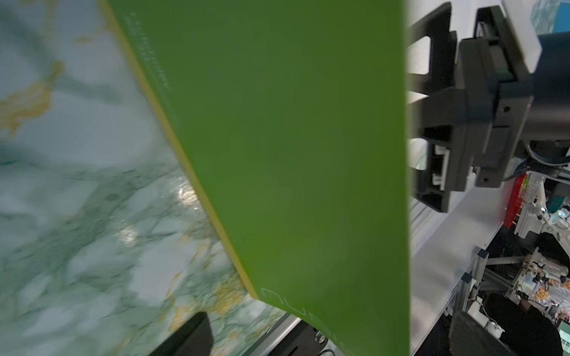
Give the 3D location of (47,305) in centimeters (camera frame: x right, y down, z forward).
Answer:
(-12.6, 6.5, 15.8)

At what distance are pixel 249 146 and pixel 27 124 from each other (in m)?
0.094

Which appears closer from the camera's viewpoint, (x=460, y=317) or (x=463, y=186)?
(x=460, y=317)

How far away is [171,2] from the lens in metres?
0.113

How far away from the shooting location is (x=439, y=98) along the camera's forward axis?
0.374 ft

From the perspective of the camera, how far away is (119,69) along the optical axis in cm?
13.8

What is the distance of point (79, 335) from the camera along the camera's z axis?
0.172 metres

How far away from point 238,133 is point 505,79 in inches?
5.18

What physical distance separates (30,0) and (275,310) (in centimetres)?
26.3

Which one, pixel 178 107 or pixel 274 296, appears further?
pixel 274 296

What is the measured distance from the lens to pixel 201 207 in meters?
0.184

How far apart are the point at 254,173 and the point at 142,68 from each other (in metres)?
0.074

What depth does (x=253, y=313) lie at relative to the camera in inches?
9.85

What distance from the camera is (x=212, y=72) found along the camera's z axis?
11.6cm

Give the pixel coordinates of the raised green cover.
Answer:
(285, 146)

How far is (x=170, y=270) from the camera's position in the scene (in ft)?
0.618

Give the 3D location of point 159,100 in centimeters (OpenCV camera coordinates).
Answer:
(-6.6, -3.9, 14.9)
